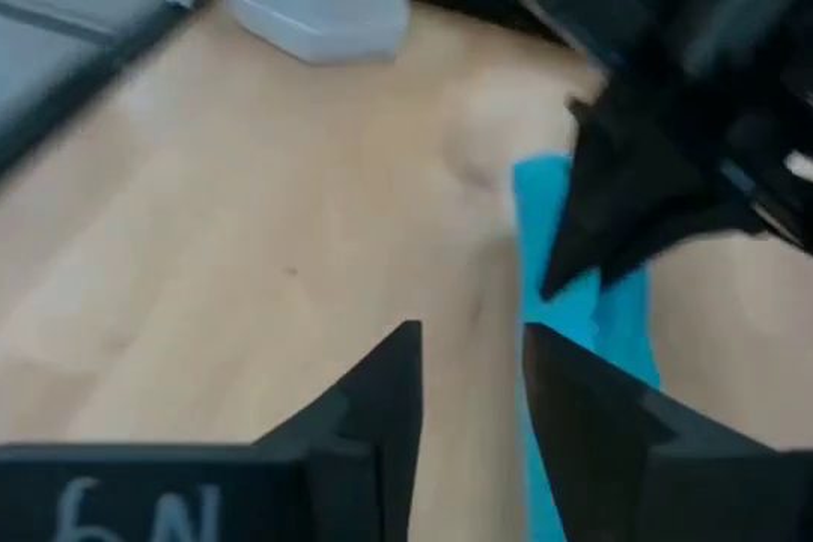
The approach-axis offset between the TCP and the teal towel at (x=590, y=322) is 10 cm.
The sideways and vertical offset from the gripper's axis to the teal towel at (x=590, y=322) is 7 cm to the right and 4 cm down.
